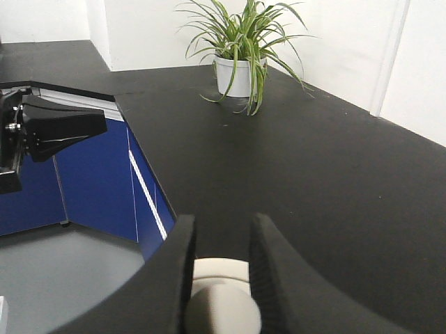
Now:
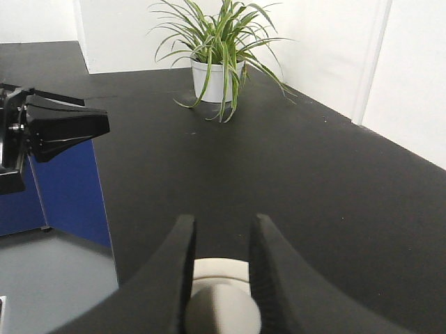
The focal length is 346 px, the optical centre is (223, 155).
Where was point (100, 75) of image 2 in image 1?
[123, 72]
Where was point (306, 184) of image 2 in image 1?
[340, 169]
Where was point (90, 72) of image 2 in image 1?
[112, 69]
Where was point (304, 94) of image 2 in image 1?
[320, 89]
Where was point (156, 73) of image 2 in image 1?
[175, 70]
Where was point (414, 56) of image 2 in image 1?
[432, 50]
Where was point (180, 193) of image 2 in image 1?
[228, 178]
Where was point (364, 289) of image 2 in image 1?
[410, 256]
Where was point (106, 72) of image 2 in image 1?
[127, 69]
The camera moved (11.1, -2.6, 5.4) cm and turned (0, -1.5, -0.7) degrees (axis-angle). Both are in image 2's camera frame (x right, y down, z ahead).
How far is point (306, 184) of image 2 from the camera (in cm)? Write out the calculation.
In image 1: (340, 169)
Lens distortion: small
Corrected for the turn = (340, 169) rotated by (0, 1.5, 0.7) degrees = (350, 171)
Parallax in x = 350 - 306 = 44 px
Pixels from centre = 350 - 223 = 127 px
Depth = (focal length * move right - pixels from centre * move ahead) / parallax = (346 * 11.1 - 127 * 5.4) / 44 = (3840.6 - 685.8) / 44 = 3154.8 / 44 = 71.7 cm
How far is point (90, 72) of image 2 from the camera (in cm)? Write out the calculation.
In image 1: (112, 69)
Lens distortion: small
Corrected for the turn = (112, 69) rotated by (0, 1.5, 0.7) degrees = (123, 68)
Parallax in x = 123 - 90 = 33 px
Pixels from centre = 123 - 223 = -100 px
Depth = (focal length * move right - pixels from centre * move ahead) / parallax = (346 * 11.1 - (-100) * 5.4) / 33 = (3840.6 - (-540)) / 33 = 4380.6 / 33 = 132.7 cm
